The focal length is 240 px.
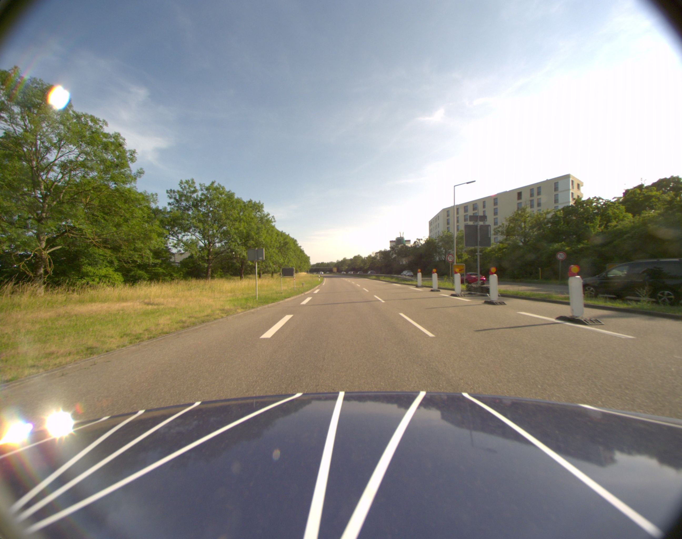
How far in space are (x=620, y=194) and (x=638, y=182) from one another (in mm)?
2674

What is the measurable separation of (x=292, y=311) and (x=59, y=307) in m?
8.91

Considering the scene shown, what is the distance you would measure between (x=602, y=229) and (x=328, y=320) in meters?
31.5

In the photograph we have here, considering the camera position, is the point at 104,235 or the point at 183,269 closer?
the point at 104,235

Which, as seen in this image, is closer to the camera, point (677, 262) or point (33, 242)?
point (33, 242)

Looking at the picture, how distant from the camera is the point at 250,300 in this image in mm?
12792

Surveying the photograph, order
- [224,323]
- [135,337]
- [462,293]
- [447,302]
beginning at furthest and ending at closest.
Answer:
1. [462,293]
2. [447,302]
3. [224,323]
4. [135,337]

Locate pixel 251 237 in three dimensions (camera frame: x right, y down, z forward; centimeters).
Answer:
(-952, -363, 2521)

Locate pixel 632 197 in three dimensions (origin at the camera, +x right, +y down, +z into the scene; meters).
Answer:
(39.87, -10.25, 32.96)

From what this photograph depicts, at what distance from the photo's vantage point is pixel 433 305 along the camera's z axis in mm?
10672

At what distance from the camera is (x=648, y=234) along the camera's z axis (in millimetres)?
18106

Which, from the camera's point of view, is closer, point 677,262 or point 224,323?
point 224,323

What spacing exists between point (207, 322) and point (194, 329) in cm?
64

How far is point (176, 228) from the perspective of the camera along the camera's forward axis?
2225 centimetres

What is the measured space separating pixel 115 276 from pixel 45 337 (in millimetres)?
15086

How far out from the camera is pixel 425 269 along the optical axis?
210 ft

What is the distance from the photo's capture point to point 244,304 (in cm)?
1144

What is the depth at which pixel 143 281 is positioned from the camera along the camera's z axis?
827 inches

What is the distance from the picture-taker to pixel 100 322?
25.9 feet

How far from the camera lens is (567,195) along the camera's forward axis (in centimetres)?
5551

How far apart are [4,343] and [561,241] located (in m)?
38.9

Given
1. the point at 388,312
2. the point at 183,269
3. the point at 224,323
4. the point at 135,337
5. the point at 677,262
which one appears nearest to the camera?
the point at 135,337

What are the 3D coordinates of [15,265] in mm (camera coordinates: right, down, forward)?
(-19959, -417, 14624)
